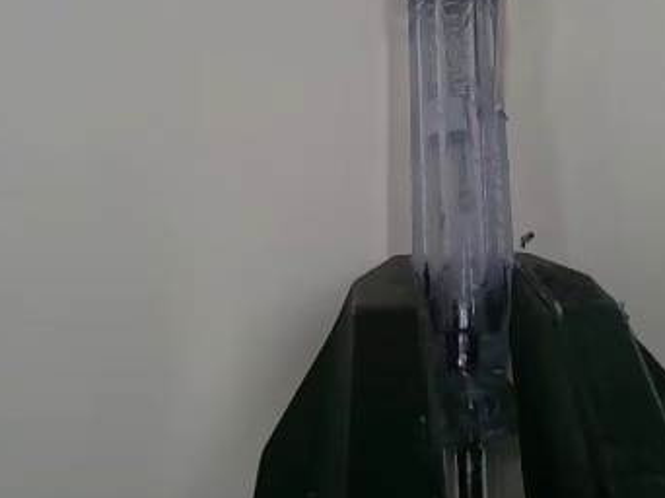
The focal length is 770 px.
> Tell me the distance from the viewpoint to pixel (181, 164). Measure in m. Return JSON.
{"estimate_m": 0.11}
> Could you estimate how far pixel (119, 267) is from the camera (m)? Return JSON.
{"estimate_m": 0.10}
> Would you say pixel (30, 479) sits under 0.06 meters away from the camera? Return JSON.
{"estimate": false}
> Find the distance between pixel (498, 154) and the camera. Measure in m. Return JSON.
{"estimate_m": 0.10}
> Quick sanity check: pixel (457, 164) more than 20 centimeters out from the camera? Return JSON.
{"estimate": false}
